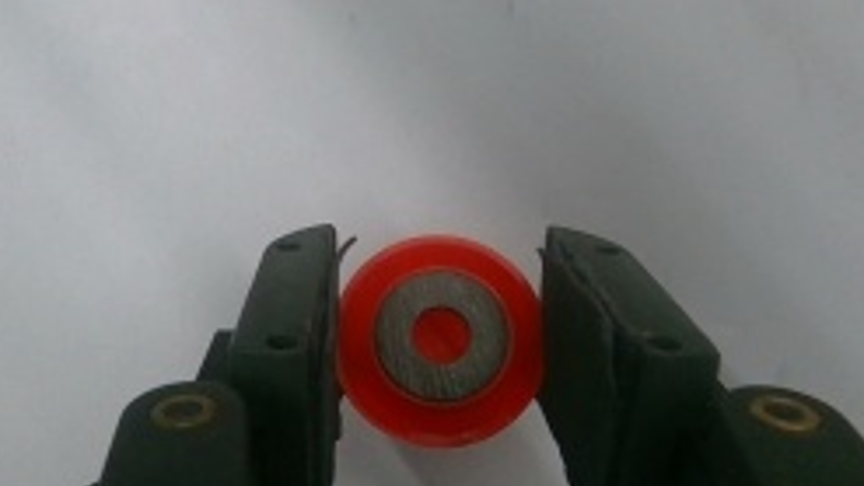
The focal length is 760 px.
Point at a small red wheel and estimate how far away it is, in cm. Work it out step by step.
Location: (438, 309)
Edges: (438, 236), (438, 445)
Span in the image = 445 - 236 = 209 px
True span ~ 2.6 cm
Distance from the camera = focal length * true span / span in the image = 760 * 2.6 / 209 = 9.5 cm
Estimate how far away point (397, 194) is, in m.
0.132
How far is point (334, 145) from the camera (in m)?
0.134
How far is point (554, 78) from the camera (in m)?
0.134
